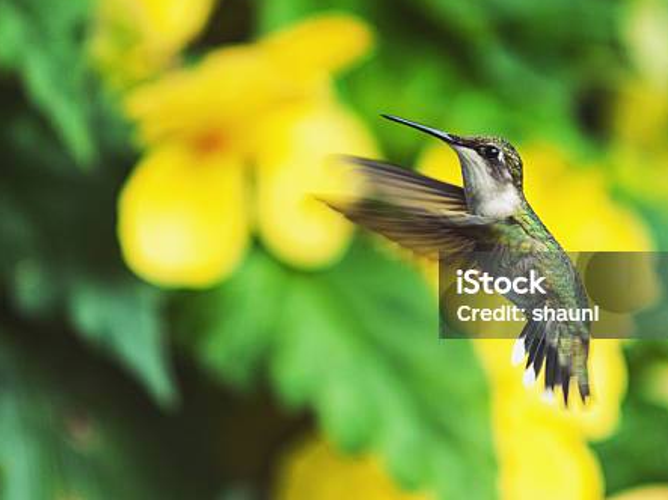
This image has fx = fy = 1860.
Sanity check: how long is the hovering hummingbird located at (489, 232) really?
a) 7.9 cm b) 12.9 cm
a
